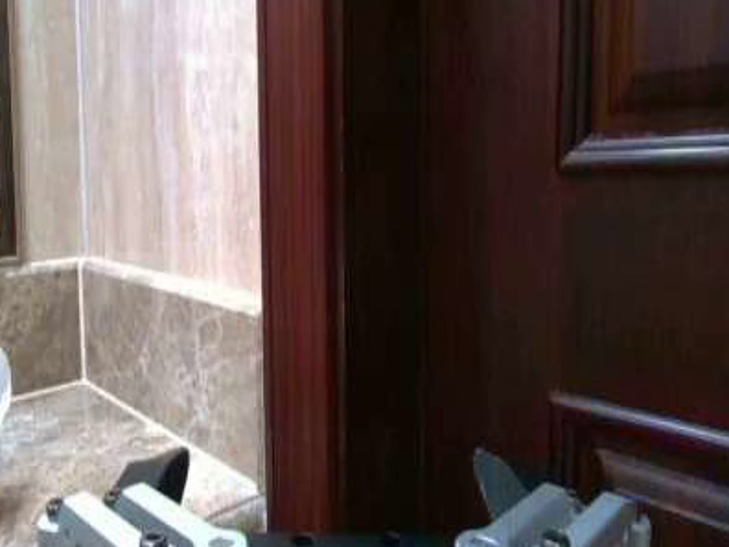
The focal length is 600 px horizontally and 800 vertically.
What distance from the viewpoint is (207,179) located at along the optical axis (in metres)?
0.56

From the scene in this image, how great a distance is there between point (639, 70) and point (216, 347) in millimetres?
369

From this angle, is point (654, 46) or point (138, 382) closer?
point (654, 46)

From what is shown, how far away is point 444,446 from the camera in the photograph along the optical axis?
51.6 cm

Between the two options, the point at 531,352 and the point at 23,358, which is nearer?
the point at 531,352

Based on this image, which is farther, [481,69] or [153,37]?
[153,37]

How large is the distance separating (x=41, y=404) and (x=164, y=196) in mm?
248

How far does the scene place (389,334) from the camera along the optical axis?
0.49 m

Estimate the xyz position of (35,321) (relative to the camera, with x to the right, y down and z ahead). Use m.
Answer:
(-0.403, 0.044, 0.697)

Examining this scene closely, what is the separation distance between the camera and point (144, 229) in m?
0.65

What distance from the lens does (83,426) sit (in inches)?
24.37

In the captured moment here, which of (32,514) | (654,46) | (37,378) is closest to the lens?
(654,46)

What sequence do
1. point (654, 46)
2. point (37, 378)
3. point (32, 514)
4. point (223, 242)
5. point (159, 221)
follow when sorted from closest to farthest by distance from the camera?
1. point (654, 46)
2. point (32, 514)
3. point (223, 242)
4. point (159, 221)
5. point (37, 378)

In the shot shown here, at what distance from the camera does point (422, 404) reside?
52.6cm

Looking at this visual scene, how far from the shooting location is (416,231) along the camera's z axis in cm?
51.2

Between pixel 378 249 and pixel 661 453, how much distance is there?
0.719 feet

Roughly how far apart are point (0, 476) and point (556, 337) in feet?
1.58

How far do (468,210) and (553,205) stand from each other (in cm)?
6.8

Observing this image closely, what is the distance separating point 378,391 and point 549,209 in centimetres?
16.6

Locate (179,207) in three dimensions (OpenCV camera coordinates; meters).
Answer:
(-0.189, -0.051, 0.594)

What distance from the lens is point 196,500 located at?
0.49m

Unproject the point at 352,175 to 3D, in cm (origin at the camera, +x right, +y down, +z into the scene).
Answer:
(-1.0, -5.6, 45.5)

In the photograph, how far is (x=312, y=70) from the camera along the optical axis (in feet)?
1.43
